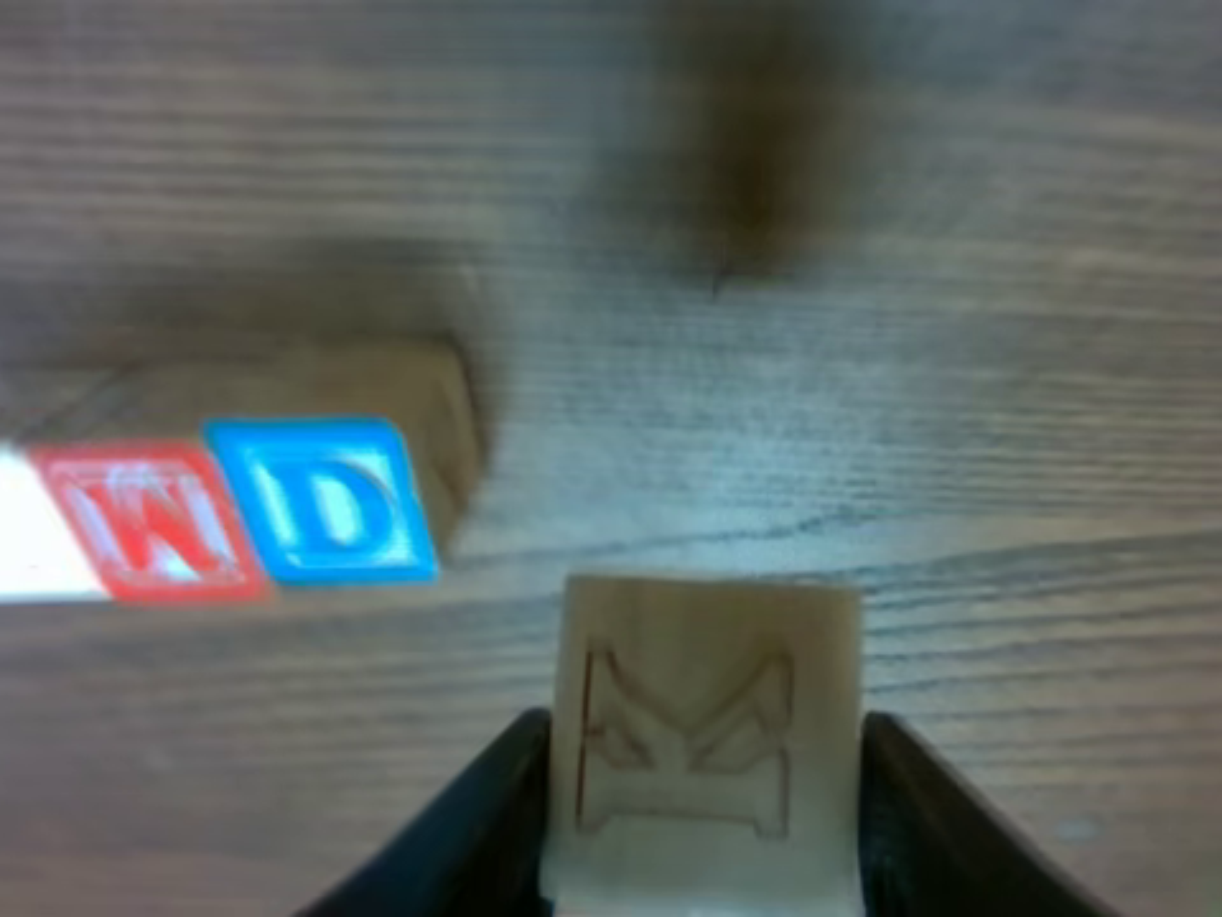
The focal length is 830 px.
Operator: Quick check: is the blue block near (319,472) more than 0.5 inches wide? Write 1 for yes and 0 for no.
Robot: 1
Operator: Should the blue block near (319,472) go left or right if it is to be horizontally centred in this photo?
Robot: Right.
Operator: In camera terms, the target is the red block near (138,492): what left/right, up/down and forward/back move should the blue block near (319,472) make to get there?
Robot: Left by 1.2 inches, then down by 0.1 inches, then forward by 0.2 inches.
